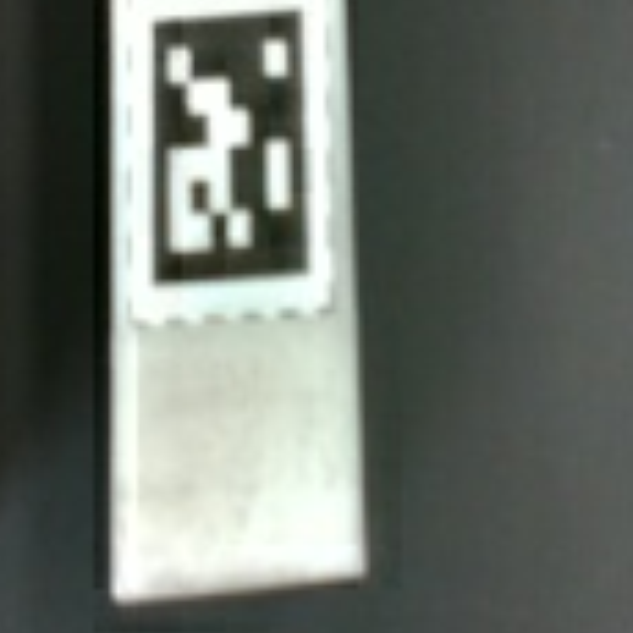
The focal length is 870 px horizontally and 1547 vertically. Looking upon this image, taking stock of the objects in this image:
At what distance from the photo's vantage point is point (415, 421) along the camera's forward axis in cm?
14.2

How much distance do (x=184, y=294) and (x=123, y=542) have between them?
0.74 inches

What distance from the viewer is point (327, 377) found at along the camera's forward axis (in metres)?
0.11

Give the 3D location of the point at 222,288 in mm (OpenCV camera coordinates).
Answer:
(-12, -2, 109)

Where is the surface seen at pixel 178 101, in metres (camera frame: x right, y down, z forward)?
(-0.018, -0.016, 0.111)

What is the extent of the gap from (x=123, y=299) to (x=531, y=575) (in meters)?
0.07

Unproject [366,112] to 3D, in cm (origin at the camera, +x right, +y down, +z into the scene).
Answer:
(0.8, -1.9, 14.6)

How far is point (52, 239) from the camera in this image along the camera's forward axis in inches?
5.50

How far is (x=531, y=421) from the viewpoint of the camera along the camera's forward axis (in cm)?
14.4

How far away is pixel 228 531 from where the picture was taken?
10.8 centimetres

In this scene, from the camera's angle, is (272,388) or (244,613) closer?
(272,388)

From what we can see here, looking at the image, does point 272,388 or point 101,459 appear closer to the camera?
point 272,388

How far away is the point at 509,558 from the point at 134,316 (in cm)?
6.6

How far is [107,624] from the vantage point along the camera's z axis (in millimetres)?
135

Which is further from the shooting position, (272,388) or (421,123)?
(421,123)

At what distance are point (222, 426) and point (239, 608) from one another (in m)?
0.03

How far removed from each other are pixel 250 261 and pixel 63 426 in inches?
1.76

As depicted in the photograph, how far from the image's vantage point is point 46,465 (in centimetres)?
13.7

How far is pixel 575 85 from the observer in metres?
0.15

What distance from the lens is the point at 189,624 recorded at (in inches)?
5.35
